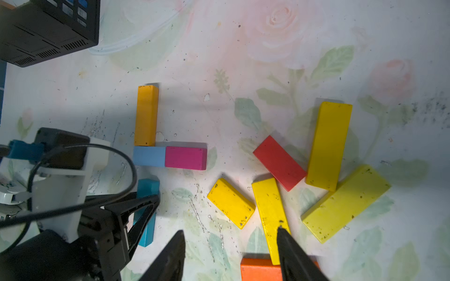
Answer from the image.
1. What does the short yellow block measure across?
Looks like 3.2 cm.
